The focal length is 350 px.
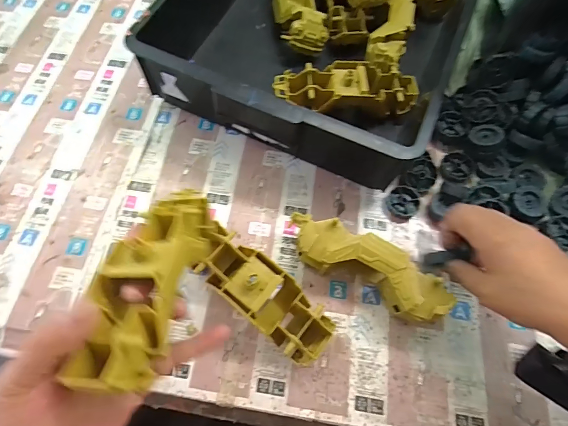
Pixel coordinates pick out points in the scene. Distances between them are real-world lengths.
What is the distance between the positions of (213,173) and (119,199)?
116mm

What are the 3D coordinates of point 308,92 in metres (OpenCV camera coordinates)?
(0.030, -0.148, 0.434)

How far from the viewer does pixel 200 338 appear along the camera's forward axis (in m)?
0.26

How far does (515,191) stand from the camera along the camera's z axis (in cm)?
42.0

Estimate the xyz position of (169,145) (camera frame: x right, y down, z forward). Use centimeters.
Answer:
(-14.7, -8.6, 44.5)

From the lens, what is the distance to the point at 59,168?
16.86 inches

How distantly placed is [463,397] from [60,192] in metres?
0.49

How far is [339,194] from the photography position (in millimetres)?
435

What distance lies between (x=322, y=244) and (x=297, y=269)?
0.186ft

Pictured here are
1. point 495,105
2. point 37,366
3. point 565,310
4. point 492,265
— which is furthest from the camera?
point 495,105

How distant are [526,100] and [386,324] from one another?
334 millimetres

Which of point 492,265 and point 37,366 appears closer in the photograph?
point 37,366

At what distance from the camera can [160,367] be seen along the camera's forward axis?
0.820 ft

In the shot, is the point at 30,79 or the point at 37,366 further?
the point at 30,79

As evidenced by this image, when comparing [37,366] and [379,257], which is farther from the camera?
[379,257]

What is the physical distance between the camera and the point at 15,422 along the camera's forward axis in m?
0.20

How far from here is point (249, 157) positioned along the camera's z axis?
17.71 inches

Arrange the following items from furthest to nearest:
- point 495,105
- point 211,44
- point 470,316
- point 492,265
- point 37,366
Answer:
point 211,44
point 495,105
point 470,316
point 492,265
point 37,366

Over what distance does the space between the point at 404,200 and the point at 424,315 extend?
0.477ft

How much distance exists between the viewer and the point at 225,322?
368mm

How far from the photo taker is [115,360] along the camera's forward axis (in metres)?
0.20

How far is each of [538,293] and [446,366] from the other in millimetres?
127

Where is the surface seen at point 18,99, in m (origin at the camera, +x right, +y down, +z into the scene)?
(-0.373, -0.160, 0.476)
